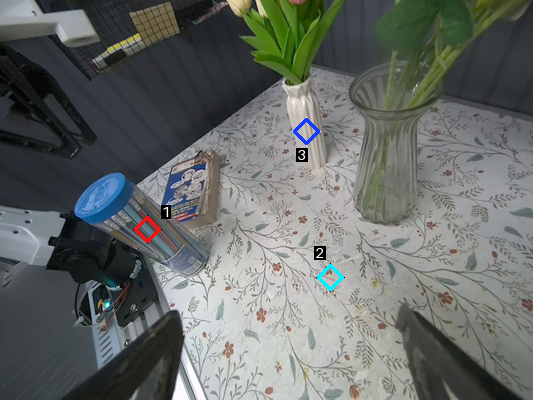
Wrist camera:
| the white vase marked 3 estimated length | 7 inches. |
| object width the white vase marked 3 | 2 inches. |
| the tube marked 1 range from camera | 12 inches. |
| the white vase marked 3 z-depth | 17 inches. |
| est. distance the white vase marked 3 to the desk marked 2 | 10 inches. |
